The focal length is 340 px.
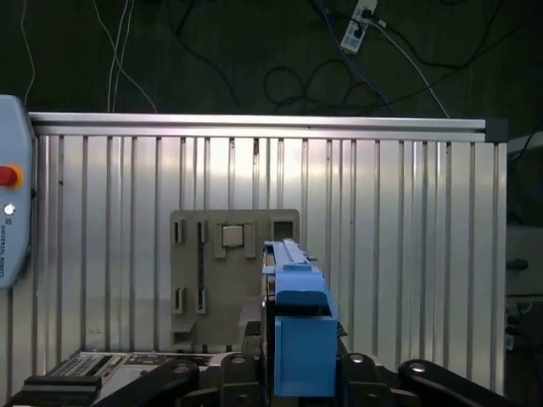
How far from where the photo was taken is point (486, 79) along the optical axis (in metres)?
1.395

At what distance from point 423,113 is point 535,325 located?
100.1 cm

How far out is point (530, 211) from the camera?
1.381 metres

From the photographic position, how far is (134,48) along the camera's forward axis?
4.542ft

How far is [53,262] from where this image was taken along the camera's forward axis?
1.792 feet

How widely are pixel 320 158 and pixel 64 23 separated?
4.678 ft

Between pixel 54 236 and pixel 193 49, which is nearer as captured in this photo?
pixel 54 236

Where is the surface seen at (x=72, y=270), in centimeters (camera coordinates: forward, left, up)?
(54.6, 32.2, -10.4)

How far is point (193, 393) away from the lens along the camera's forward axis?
102 mm

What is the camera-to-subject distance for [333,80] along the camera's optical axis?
54.66 inches

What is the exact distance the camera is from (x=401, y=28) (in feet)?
4.550

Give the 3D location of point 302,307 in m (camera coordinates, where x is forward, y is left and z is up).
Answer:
(0.116, -0.011, -0.034)

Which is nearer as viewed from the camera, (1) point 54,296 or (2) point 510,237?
(1) point 54,296

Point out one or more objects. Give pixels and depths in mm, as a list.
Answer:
- small square chip [232,235]: 533 mm
- disk [298,326]: 112 mm
- grey fixture tray [192,288]: 540 mm
- slatted table [406,254]: 553 mm

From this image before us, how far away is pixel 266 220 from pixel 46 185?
366mm

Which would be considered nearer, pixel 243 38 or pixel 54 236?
pixel 54 236

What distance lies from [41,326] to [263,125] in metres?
0.490

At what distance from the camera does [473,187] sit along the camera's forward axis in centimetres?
55.8
